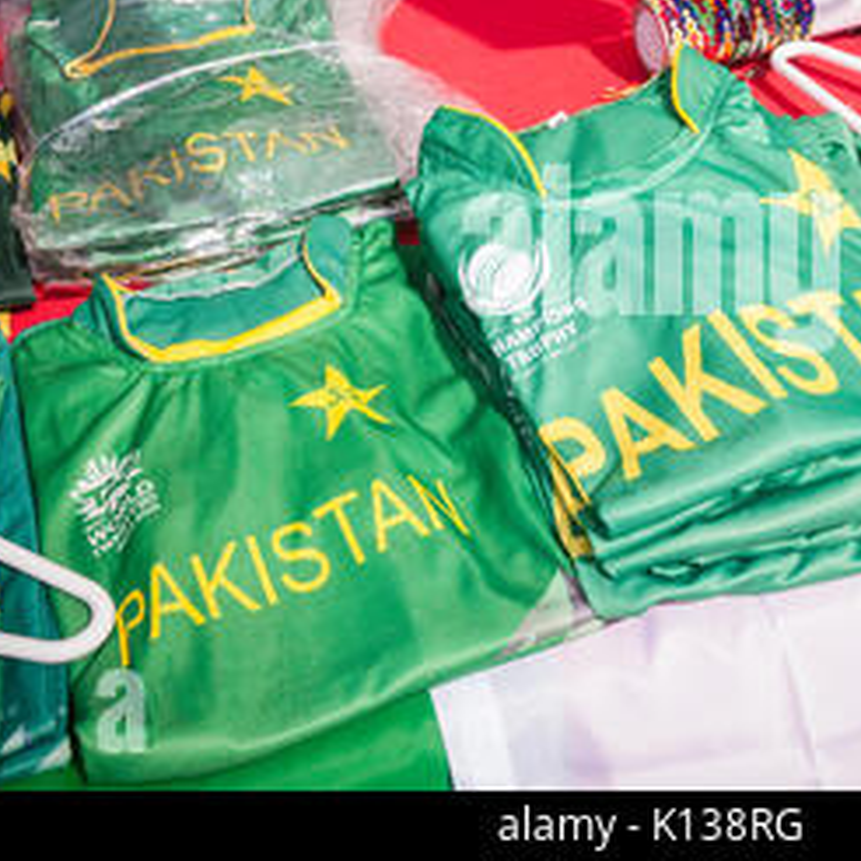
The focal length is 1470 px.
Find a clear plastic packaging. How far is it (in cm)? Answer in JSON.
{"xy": [204, 103], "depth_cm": 112.7}
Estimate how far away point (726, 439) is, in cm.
83.9
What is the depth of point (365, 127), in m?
1.12
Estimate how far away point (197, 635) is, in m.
0.82
